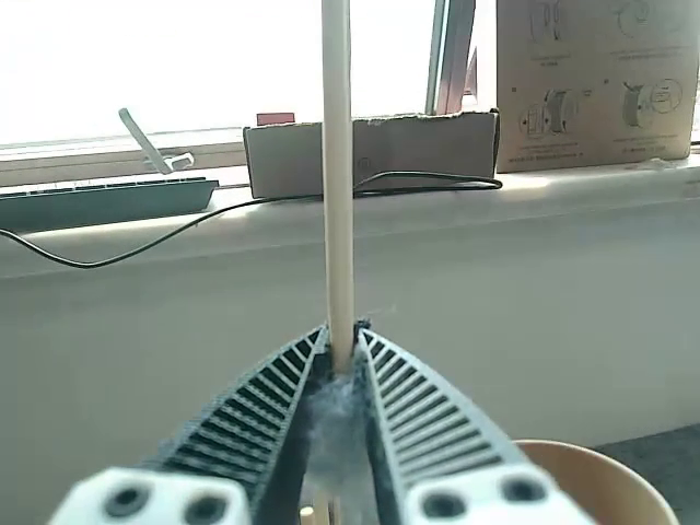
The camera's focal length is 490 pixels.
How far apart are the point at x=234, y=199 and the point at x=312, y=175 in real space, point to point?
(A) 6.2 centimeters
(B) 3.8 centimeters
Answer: (A)
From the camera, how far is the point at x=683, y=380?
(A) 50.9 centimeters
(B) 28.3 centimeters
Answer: (A)
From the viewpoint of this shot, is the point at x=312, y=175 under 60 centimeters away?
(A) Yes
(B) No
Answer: (A)
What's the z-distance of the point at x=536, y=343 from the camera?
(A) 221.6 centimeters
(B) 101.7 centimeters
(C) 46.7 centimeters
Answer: (C)
